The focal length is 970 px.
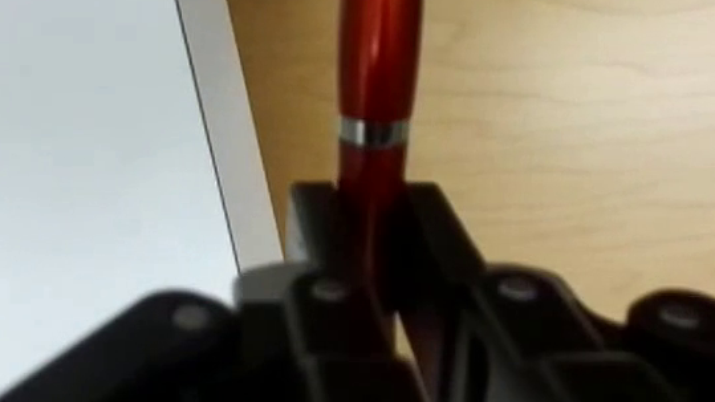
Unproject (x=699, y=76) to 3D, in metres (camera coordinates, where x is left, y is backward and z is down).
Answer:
(-0.128, -0.398, -0.048)

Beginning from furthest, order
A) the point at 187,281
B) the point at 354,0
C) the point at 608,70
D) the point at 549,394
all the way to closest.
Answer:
1. the point at 608,70
2. the point at 187,281
3. the point at 354,0
4. the point at 549,394

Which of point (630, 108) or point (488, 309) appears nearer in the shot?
point (488, 309)

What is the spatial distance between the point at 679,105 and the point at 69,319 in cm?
24.7

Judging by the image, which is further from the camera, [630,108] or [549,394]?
[630,108]

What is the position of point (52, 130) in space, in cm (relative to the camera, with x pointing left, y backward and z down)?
(9.3, -28.8, -2.1)

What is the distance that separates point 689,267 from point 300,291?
1.068 feet

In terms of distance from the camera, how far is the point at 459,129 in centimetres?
42.4

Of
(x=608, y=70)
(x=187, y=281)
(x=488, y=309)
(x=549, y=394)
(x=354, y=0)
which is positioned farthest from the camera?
(x=608, y=70)

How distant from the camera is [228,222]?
0.287 m

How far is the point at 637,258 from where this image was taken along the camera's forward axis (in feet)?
1.400

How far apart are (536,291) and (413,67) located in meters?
0.044

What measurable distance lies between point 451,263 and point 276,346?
0.032 metres

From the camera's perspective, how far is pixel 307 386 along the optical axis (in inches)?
4.01

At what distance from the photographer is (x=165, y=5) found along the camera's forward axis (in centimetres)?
26.7

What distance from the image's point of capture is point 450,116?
1.387 ft

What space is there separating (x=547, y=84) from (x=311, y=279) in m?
0.295

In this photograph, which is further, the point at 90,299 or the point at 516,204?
the point at 516,204

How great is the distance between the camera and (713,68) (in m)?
0.396

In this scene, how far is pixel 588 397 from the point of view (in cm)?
10.4

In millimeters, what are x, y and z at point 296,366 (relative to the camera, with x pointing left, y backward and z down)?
(7, -112, 19)

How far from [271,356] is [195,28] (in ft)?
0.564

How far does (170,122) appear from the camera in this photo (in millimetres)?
278
